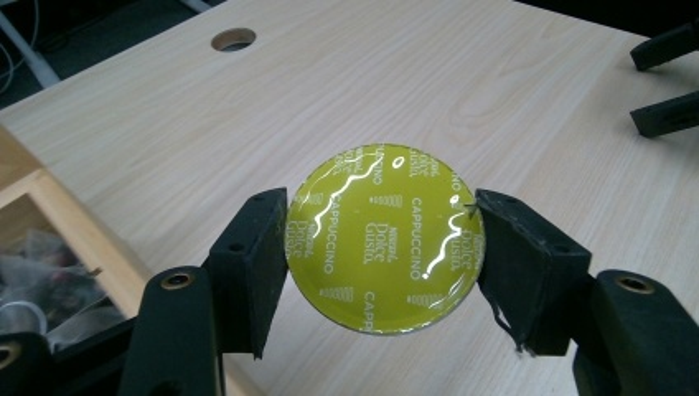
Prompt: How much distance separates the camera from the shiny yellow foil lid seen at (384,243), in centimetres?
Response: 8

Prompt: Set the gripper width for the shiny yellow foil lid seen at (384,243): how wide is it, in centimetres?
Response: 5

